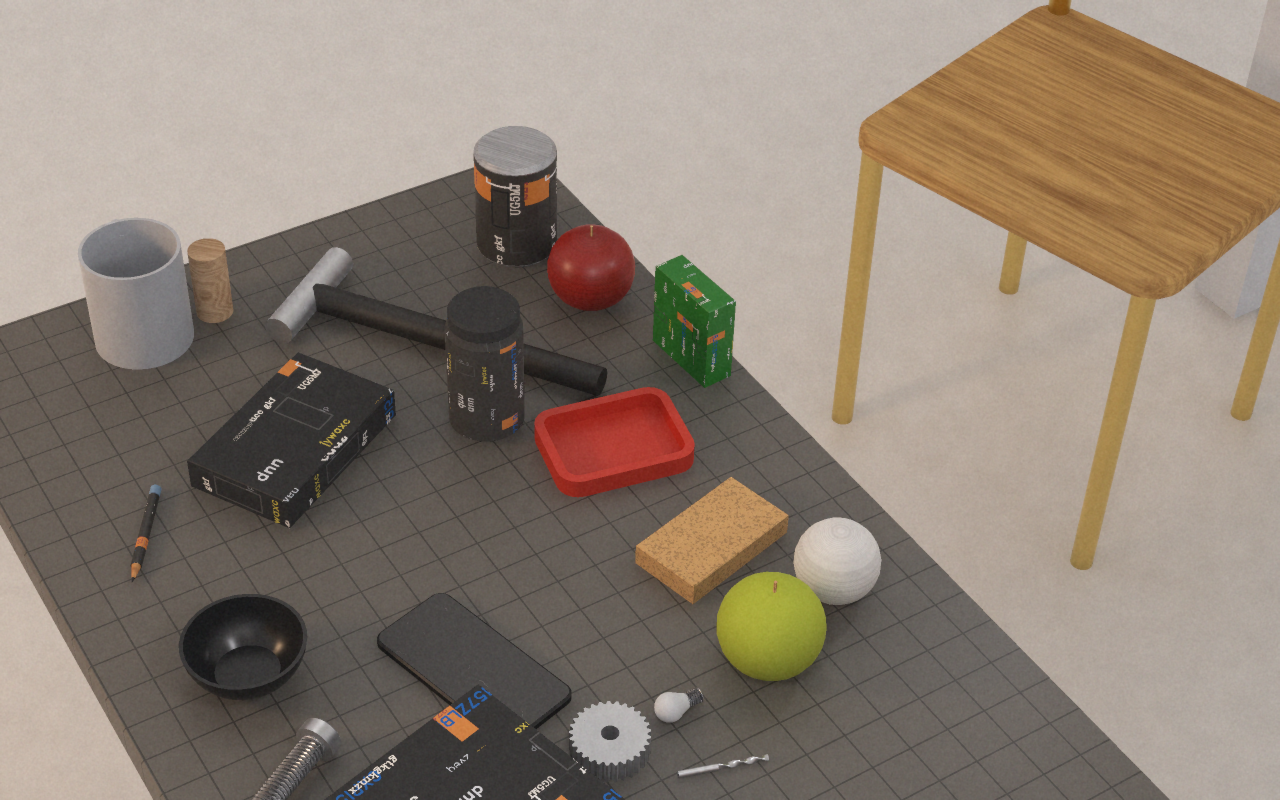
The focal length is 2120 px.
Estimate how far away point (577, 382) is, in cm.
179.8
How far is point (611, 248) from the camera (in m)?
1.852
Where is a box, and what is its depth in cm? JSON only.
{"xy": [711, 539], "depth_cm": 165.7}
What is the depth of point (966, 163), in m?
2.470
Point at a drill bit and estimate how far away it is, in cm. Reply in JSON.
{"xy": [719, 766], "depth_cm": 151.4}
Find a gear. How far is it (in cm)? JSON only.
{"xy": [610, 740], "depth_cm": 150.9}
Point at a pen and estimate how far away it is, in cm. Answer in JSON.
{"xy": [145, 530], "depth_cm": 166.7}
